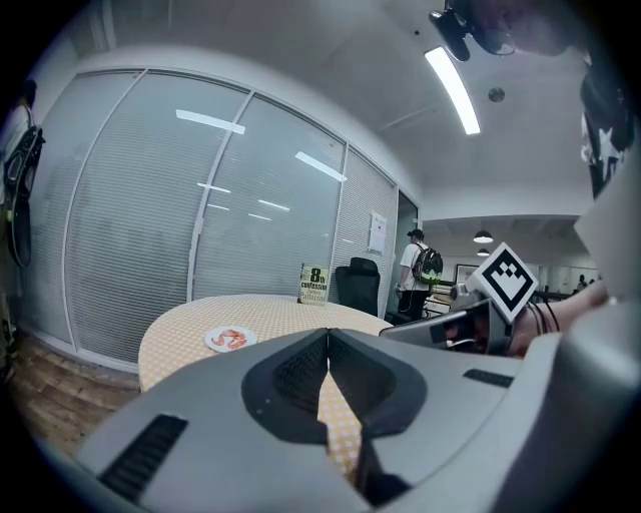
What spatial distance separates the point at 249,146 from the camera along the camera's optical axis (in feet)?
3.011

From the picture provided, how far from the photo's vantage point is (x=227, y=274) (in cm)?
91.1

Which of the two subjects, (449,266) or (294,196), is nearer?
(294,196)

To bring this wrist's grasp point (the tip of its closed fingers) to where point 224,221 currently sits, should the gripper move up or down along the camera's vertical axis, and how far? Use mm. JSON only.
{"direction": "up", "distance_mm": 278}

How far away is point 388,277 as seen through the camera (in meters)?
1.964

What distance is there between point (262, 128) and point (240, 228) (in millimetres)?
837

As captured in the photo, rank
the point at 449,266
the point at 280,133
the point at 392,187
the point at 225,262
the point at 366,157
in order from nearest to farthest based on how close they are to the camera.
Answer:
the point at 225,262 < the point at 280,133 < the point at 366,157 < the point at 392,187 < the point at 449,266

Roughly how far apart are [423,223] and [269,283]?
2956 millimetres

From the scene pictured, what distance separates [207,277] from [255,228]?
0.458m

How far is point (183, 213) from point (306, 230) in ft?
2.939

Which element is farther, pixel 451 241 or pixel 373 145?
pixel 451 241

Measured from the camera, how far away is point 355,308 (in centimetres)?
134.1

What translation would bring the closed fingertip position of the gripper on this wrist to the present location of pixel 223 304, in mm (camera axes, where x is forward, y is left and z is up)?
(529, 487, -181)

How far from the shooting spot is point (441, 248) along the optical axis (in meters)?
3.052

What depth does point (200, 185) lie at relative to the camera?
769 mm

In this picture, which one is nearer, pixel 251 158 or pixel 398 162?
pixel 251 158

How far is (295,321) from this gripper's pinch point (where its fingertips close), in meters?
0.574

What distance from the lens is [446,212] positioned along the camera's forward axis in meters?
2.217

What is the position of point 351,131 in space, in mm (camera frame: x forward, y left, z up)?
(1479, -334, 1472)

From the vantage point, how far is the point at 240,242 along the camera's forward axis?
3.124 ft

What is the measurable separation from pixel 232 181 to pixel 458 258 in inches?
164.47

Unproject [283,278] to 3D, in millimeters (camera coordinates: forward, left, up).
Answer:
(1144, 301, -172)

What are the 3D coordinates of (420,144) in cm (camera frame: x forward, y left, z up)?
(202.0, -170.4, 195.0)

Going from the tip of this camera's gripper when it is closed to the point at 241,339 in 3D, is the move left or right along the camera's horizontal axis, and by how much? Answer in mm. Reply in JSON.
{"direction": "left", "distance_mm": 251}

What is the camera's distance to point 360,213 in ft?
5.222

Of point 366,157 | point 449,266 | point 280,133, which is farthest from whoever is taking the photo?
point 449,266

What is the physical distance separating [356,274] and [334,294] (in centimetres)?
28.1
